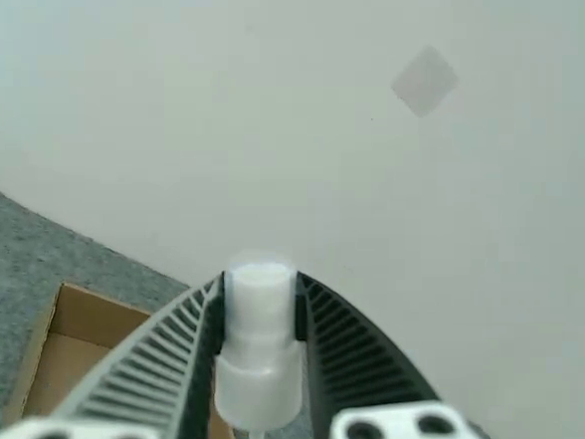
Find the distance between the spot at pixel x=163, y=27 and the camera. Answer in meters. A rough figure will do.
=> 0.48 meters.
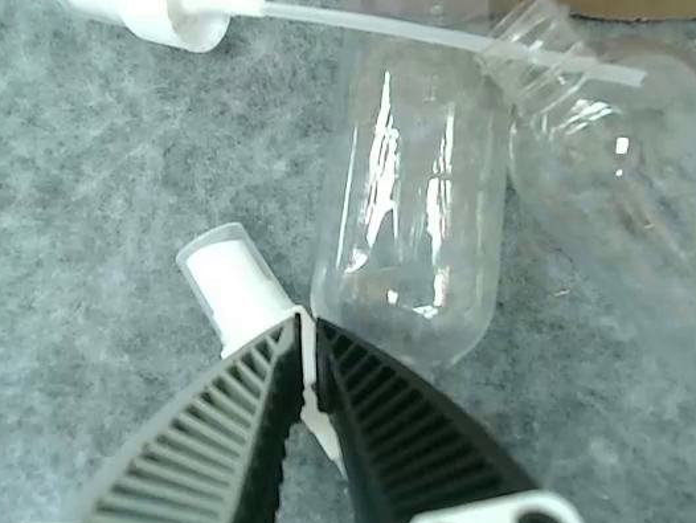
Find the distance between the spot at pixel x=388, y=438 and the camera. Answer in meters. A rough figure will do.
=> 0.10 meters.
